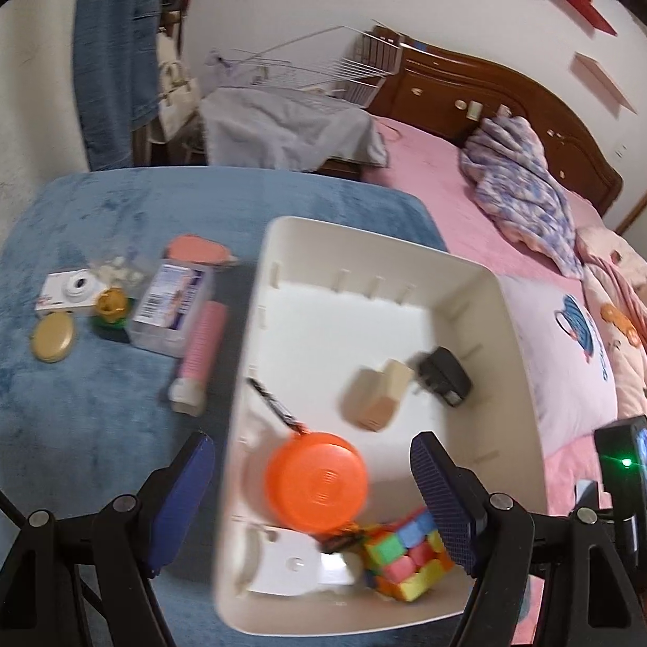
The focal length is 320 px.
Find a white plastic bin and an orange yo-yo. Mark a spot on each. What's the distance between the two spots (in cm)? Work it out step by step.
White plastic bin: pixel (509, 337), depth ≈ 27.6 cm
Orange yo-yo: pixel (316, 487), depth ≈ 21.1 cm
Offset in the image plane ≈ 22.0 cm
Depth offset = 27.6 - 21.1 = 6.5 cm
Distance = sqrt(offset in the image plane^2 + depth offset^2) = sqrt(22.0^2 + 6.5^2) = 22.9 cm
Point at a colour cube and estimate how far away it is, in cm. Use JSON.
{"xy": [406, 552], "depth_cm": 18.8}
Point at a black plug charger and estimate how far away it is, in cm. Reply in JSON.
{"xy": [444, 377], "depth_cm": 30.3}
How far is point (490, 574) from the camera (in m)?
0.048
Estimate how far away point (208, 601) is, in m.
0.189
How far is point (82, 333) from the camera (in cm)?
27.0
